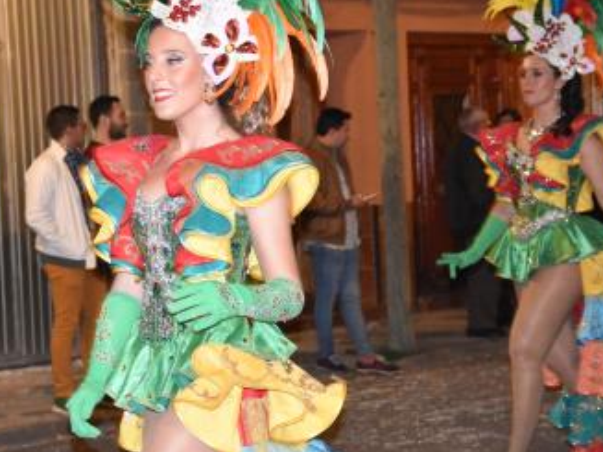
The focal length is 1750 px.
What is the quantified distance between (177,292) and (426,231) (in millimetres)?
14820

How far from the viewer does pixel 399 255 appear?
604 inches

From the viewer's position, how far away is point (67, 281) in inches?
463

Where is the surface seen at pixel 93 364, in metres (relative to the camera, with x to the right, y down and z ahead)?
(-0.61, 0.41, 5.14)

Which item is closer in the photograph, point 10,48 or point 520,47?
point 520,47

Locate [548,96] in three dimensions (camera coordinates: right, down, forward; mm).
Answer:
(1184, -620, 8477)

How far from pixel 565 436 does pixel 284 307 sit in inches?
220

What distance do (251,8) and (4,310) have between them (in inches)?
381

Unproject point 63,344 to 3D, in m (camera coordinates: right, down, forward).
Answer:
(-1.61, 0.80, 11.79)

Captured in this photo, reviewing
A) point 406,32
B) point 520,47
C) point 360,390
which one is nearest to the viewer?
point 520,47

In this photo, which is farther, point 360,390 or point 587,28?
point 360,390

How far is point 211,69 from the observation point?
16.9ft

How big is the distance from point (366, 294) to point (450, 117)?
8.67ft

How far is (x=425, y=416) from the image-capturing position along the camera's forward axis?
11.4 m

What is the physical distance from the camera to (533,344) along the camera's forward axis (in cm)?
809

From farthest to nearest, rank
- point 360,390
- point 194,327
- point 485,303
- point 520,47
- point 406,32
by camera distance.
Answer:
point 406,32
point 485,303
point 360,390
point 520,47
point 194,327

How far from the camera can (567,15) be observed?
28.3ft

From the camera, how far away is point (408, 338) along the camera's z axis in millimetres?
15255

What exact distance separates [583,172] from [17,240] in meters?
7.22

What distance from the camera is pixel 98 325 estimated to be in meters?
5.18

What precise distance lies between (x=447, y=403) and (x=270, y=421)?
714 centimetres

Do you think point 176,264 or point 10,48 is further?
point 10,48

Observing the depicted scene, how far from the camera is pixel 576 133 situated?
8336mm
